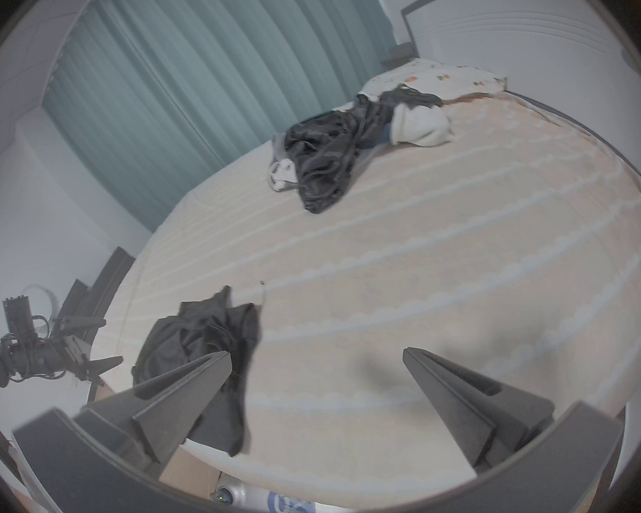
Is point (243, 402) or point (221, 256) the nearer one? Point (243, 402).
Depth comparison between point (347, 222) and point (285, 306): which is farther? Point (347, 222).
Please tell me the depth of point (357, 326) as seen from the camera. 18.7 centimetres.
Checking: how far is point (436, 380) from my camera right now? 6.2 centimetres.
Please tell me the depth of point (326, 136) as seen from the camera. 30.8 centimetres.
